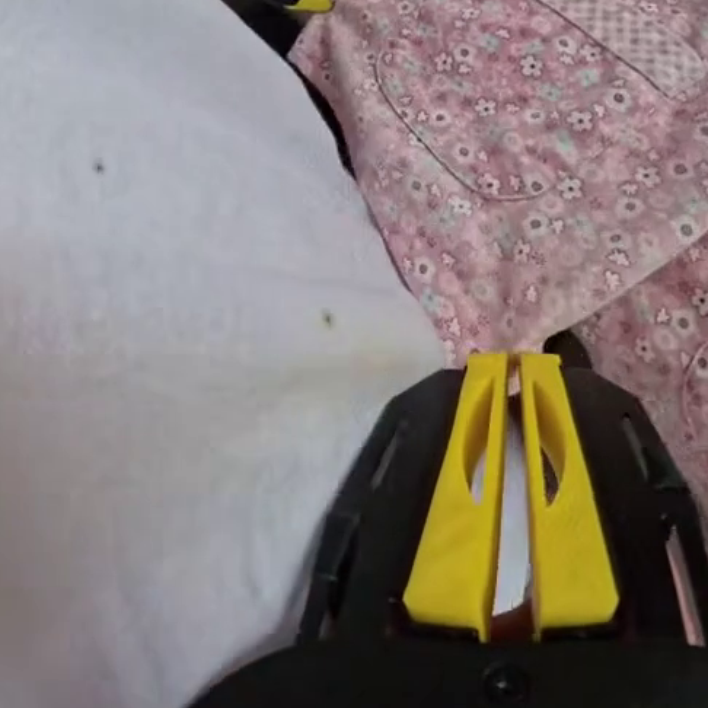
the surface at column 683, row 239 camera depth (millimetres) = 143
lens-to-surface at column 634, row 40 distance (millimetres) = 148
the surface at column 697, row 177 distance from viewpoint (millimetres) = 135
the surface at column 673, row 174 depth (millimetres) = 142
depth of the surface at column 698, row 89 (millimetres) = 130
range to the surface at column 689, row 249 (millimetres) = 142
